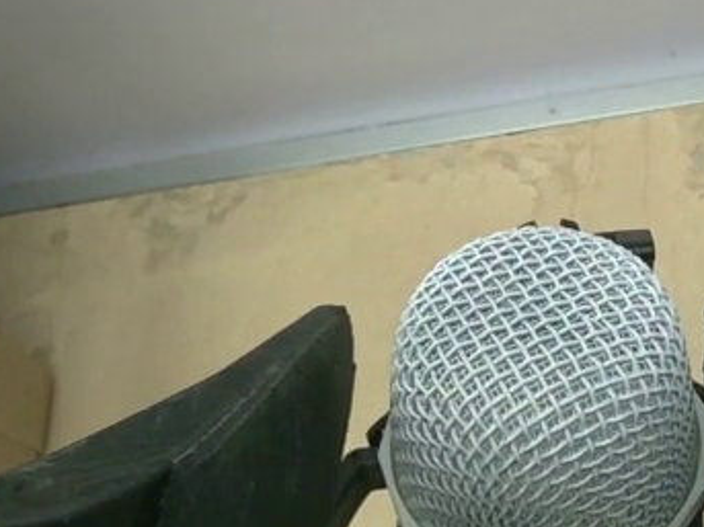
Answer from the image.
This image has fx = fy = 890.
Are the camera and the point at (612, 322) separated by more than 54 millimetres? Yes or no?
yes
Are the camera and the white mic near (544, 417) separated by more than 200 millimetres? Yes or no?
no
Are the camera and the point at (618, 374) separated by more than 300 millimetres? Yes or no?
no
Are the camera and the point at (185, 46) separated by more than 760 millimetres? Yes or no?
no
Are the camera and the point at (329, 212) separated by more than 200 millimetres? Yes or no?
yes
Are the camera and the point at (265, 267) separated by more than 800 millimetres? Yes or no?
no
